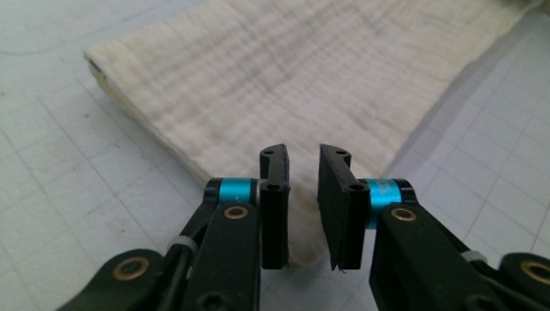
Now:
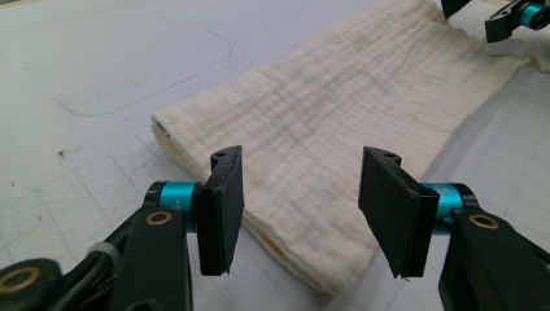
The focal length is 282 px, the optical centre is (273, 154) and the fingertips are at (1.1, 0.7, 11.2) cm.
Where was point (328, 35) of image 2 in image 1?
out of view
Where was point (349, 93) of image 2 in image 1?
[335, 33]
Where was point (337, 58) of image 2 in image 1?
out of view
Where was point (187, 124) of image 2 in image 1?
[129, 63]
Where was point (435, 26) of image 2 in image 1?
out of view
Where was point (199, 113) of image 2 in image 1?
[144, 50]
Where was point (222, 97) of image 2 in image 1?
[175, 31]
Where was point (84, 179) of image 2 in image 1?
[9, 132]
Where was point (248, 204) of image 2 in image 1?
[205, 162]
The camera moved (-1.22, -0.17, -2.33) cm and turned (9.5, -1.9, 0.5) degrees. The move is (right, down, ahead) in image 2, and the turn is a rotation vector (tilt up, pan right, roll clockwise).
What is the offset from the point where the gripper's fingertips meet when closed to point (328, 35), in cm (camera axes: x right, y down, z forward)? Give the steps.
In image 1: out of view, so can't triangulate
Depth ≈ 23.2 cm
Right of the camera = (x - centre x) × depth / focal length = (328 - 273) × 23.2 / 282 = 4.5 cm
Down from the camera = (y - centre y) × depth / focal length = (35 - 154) × 23.2 / 282 = -9.8 cm
From the fingertips = (right, down, depth) - fingertips = (4.5, -9.8, 23.2) - (1.1, 0.7, 11.2) = (3.4, -10.5, 12.0) cm
If I closed now, would that point be between the fingertips? no
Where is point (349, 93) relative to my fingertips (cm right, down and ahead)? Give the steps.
In image 1: (335, 33)
Lens distortion: small
Without the rotation = (335, 33) rotated by (-9.5, 1.9, -0.5) degrees = (340, 84)
Shift in x = 340 - 349 = -9 px, too small to triangulate
Depth ≈ 21.6 cm
Right of the camera = (x - centre x) × depth / focal length = (349 - 273) × 21.6 / 282 = 5.8 cm
Down from the camera = (y - centre y) × depth / focal length = (93 - 154) × 21.6 / 282 = -4.7 cm
From the fingertips = (right, down, depth) - fingertips = (5.8, -4.7, 21.6) - (1.1, 0.7, 11.2) = (4.7, -5.4, 10.4) cm
If I closed now, would that point be between the fingertips? no
